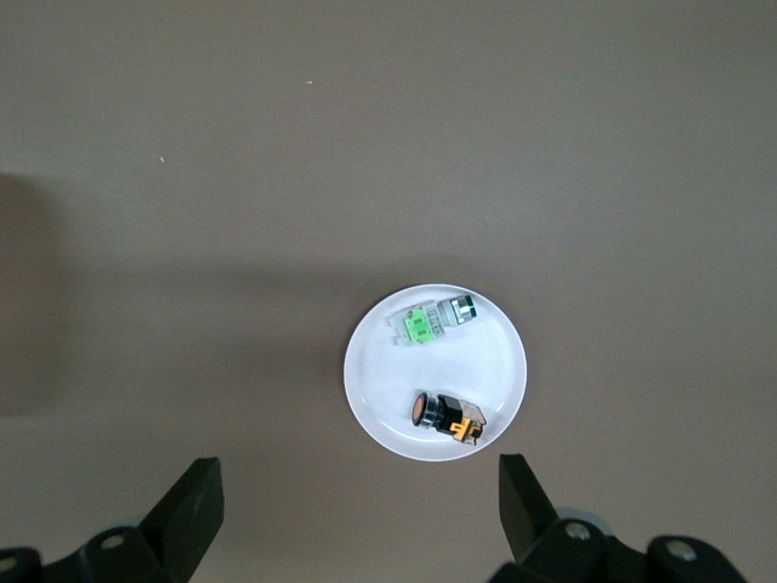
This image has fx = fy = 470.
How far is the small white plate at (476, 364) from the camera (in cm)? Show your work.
True size ≈ 18.4 cm
Edge pixels: (344, 372), (526, 372)
Size in pixels = 526 - 344 = 182 px
Distance from the camera = focal length × true size / size in pixels = 470 × 18.4 / 182 = 47.5 cm
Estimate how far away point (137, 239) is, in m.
0.479
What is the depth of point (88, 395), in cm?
50.0
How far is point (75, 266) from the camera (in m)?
0.484
